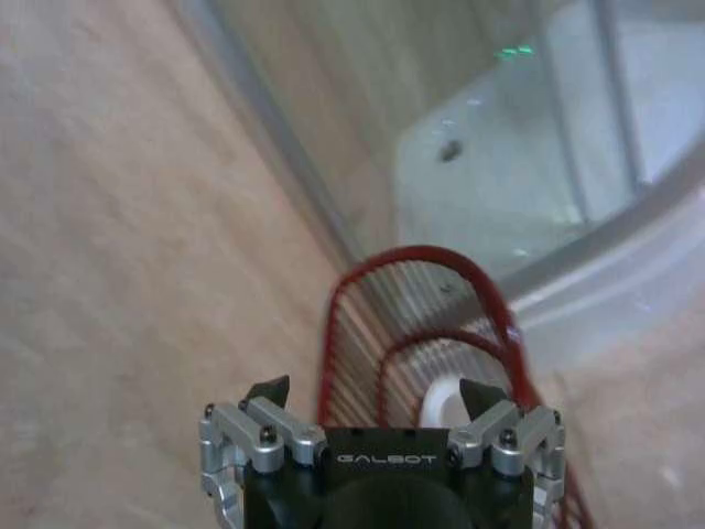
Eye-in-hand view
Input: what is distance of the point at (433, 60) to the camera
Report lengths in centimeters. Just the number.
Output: 67.8
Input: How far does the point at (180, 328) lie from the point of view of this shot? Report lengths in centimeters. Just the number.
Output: 35.3
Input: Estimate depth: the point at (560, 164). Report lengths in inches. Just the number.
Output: 22.7
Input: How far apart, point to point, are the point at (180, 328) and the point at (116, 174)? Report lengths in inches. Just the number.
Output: 4.9
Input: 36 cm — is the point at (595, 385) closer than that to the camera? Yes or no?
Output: No
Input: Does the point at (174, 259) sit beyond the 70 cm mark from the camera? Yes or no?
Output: No
